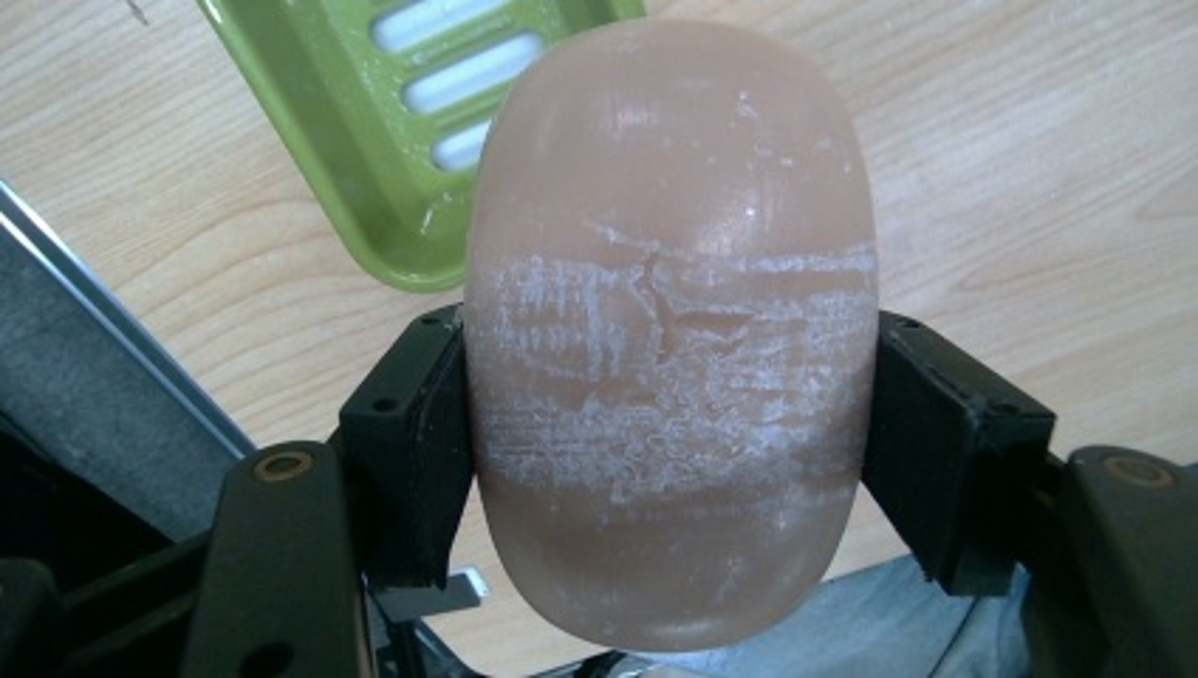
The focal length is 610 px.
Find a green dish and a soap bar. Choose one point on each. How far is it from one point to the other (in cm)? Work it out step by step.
Green dish: at (351, 63), depth ≈ 16.9 cm
Soap bar: at (671, 306), depth ≈ 7.3 cm
Gap in the image plane ≈ 10.6 cm
Depth gap = 16.9 − 7.3 = 9.6 cm
Distance = √(gap in the image plane² + depth gap²) = √(10.6² + 9.6²) = 14.3 cm
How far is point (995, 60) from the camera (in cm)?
17.7
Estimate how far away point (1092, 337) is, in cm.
22.3
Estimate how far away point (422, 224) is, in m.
0.178
